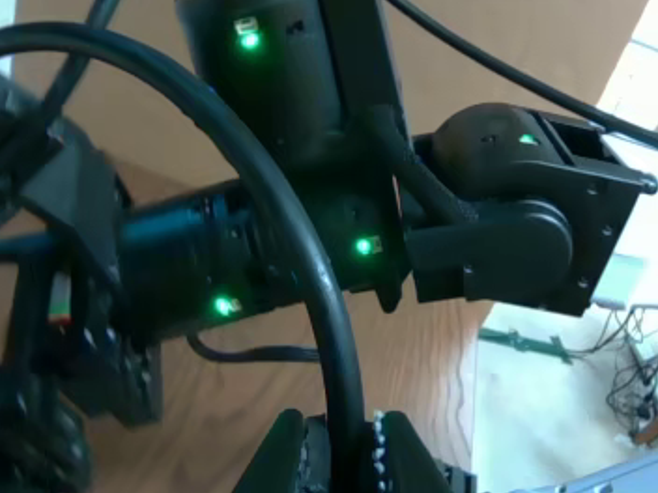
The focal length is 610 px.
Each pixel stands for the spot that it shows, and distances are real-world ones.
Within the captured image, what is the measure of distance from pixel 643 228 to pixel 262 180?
0.165 metres

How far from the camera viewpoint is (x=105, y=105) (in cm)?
92.5

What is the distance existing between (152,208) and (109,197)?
0.054ft

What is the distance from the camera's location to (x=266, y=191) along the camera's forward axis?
95 millimetres

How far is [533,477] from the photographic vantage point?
6.183 ft

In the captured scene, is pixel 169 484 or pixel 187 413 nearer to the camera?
pixel 169 484

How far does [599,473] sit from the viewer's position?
346mm

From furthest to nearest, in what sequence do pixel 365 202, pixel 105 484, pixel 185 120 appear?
pixel 185 120 > pixel 105 484 > pixel 365 202

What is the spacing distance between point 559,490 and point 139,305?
0.891 feet

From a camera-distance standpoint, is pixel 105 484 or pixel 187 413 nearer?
pixel 105 484

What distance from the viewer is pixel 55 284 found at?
0.694ft

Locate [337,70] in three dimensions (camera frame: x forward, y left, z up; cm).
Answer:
(19.7, -0.3, 5.8)

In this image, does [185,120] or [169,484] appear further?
[185,120]

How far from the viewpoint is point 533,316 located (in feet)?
8.892

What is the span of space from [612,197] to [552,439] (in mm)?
2074

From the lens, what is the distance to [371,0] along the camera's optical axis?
0.186 meters

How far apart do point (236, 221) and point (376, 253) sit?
2.09 inches

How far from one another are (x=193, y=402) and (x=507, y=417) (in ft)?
5.630

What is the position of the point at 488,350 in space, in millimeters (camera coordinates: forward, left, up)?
(2373, -628, -406)

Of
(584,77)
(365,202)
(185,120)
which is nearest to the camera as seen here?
(365,202)

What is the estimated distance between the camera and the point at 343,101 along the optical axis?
0.663 feet

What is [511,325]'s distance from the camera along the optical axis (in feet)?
8.462

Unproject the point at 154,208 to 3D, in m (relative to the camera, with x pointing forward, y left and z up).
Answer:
(0.238, 0.068, 0.015)
